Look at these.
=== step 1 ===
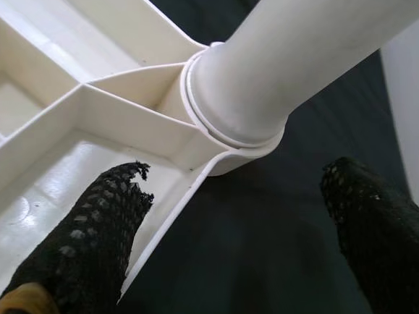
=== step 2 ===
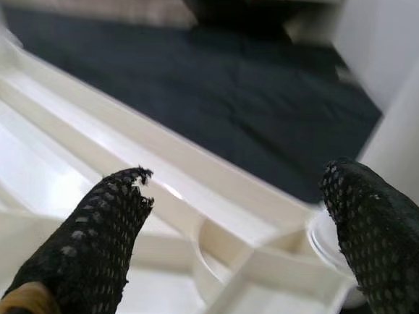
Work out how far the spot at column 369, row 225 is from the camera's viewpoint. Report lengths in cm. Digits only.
7.2
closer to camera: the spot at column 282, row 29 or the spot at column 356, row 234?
spot at column 356, row 234
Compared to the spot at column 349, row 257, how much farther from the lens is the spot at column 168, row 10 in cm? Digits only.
77.9
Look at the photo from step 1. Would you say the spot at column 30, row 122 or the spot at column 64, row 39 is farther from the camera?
spot at column 64, row 39
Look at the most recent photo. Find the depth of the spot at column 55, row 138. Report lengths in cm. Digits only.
28.6
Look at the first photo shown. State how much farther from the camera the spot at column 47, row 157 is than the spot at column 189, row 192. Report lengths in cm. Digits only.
2.7
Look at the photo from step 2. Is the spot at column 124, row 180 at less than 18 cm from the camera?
Yes
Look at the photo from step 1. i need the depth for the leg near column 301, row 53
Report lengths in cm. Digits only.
10.5
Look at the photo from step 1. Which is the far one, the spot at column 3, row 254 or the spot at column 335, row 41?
spot at column 3, row 254
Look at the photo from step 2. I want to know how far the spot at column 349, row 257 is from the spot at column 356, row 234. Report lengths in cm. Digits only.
0.9
